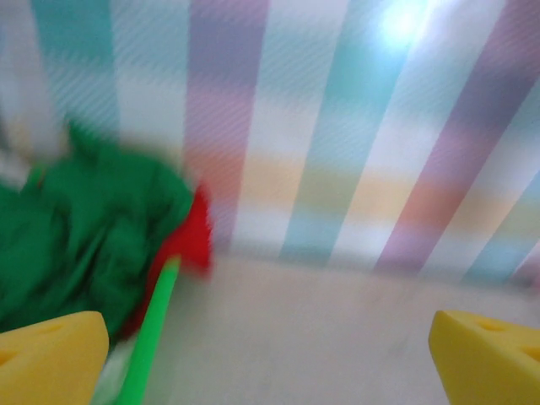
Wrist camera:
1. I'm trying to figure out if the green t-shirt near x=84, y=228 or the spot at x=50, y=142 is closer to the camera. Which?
The green t-shirt near x=84, y=228
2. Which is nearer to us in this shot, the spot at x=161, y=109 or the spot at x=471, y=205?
The spot at x=161, y=109
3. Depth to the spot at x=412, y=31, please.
Approximately 39 centimeters
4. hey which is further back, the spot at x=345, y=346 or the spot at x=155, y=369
The spot at x=345, y=346
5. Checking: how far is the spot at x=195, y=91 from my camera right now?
Approximately 43 centimeters
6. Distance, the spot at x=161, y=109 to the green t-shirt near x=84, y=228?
Approximately 18 centimeters
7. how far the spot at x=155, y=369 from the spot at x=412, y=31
Approximately 49 centimeters
